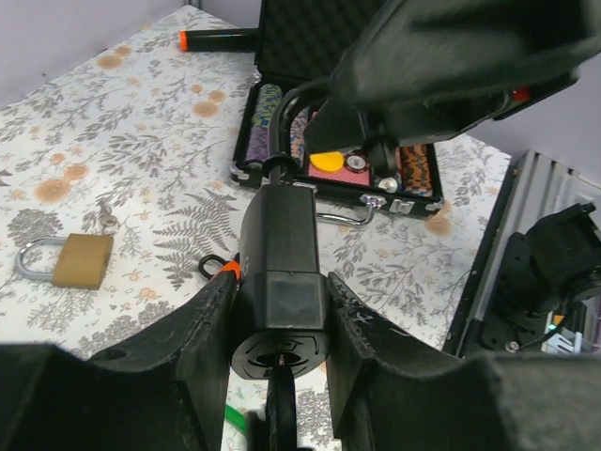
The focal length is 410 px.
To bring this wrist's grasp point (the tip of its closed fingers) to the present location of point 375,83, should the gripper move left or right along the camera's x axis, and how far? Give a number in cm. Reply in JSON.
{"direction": "right", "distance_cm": 3.4}

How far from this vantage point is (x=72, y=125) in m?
0.59

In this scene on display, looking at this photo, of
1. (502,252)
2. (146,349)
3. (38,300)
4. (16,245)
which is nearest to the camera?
(146,349)

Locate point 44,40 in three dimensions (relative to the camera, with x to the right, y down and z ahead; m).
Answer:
(-0.399, -0.288, 0.610)

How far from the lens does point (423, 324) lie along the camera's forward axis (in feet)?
1.62

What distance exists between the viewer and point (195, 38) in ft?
2.38

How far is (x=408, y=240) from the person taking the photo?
1.860 feet

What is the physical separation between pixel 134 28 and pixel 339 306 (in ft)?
2.70

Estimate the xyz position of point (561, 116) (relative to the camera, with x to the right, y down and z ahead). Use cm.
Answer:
(42.6, -17.8, 67.5)

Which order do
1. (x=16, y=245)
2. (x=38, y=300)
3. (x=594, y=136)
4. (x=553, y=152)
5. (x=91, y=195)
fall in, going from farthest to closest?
(x=553, y=152) → (x=594, y=136) → (x=91, y=195) → (x=16, y=245) → (x=38, y=300)

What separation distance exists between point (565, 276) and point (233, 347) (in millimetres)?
420

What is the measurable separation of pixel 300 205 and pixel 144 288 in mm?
384

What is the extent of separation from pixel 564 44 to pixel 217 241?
432 mm

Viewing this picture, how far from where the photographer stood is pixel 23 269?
43.6 cm

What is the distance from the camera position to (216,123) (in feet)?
2.10

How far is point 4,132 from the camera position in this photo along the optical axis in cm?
55.8

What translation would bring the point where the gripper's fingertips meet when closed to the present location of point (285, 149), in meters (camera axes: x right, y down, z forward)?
(0.003, -0.048, -0.001)

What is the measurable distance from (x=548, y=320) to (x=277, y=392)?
0.52 meters

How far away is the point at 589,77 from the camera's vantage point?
622mm

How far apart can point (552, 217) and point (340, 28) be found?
1.352ft

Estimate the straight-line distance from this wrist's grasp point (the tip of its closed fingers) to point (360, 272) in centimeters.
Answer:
38.5

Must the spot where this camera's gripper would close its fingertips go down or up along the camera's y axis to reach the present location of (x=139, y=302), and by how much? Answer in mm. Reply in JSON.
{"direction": "down", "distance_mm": 66}

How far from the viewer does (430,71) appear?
0.14m

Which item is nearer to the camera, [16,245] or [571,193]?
[16,245]

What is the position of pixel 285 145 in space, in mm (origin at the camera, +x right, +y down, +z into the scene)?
(-6, -29, 149)

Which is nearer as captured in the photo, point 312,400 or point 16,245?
point 312,400

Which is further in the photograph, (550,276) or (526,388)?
(550,276)
